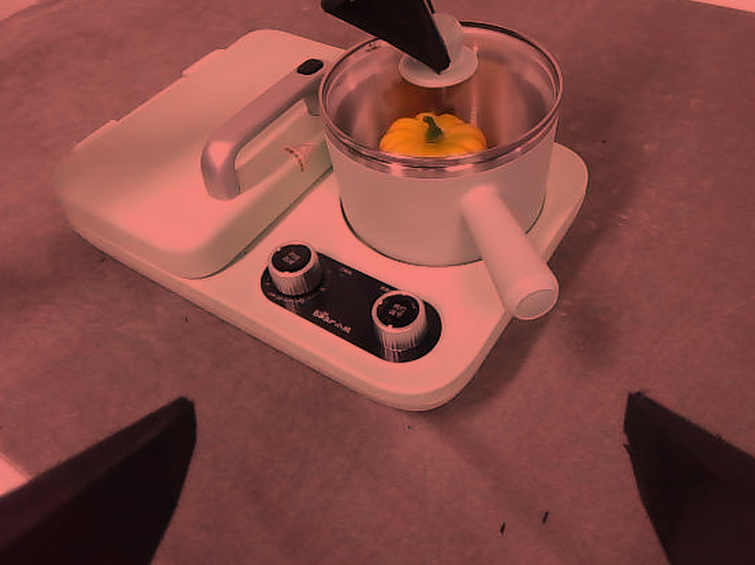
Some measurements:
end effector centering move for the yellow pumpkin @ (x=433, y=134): Right 16 millimeters, up 5 millimeters
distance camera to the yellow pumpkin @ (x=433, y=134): 423 millimeters
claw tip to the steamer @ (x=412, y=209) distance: 266 millimeters
